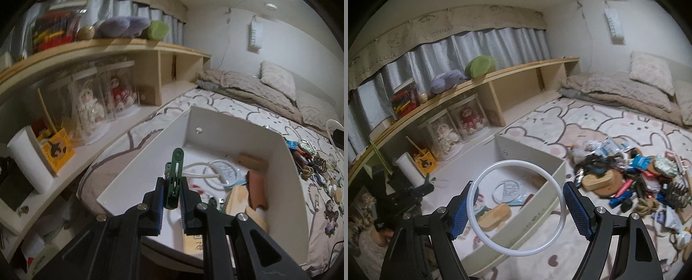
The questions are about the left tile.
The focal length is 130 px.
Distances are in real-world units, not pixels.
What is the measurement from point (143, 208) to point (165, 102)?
576 mm

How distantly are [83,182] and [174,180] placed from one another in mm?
290

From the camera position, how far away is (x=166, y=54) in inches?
33.76

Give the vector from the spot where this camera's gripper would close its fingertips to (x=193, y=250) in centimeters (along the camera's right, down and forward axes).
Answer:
(3.4, 11.3, 1.5)

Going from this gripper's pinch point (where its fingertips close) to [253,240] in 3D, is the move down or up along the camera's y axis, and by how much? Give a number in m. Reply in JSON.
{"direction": "down", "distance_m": 0.017}

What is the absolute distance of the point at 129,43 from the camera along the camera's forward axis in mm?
276

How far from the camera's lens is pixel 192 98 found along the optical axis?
708mm

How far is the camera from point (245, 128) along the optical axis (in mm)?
293

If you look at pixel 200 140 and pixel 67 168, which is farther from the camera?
pixel 200 140

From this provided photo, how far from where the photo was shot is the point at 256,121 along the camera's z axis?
60.9 cm

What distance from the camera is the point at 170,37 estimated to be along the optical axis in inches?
34.22

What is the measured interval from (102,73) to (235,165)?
1.629ft

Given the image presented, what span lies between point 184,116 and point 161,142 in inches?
4.19

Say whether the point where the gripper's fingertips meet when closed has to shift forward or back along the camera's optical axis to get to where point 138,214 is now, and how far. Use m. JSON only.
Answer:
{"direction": "back", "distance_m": 0.061}

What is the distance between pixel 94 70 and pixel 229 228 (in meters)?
0.44

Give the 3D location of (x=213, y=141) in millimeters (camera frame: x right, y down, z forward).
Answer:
(121, -17, 355)

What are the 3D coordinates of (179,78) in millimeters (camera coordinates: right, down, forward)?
(82, -626, 1087)

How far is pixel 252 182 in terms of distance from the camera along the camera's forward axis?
0.26 m

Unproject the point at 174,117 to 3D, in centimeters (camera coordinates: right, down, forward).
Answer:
(1.6, -12.1, 51.0)

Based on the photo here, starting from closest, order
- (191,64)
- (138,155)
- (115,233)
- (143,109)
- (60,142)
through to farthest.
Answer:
(115,233), (138,155), (60,142), (143,109), (191,64)

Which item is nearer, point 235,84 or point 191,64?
point 235,84

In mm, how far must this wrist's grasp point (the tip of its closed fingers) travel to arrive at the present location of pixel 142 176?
76

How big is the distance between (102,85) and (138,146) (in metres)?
0.25

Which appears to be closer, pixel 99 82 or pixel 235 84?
pixel 99 82

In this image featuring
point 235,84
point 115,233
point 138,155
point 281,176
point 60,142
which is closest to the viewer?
point 115,233

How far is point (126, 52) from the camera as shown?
34.3cm

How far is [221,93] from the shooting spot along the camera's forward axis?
0.88 metres
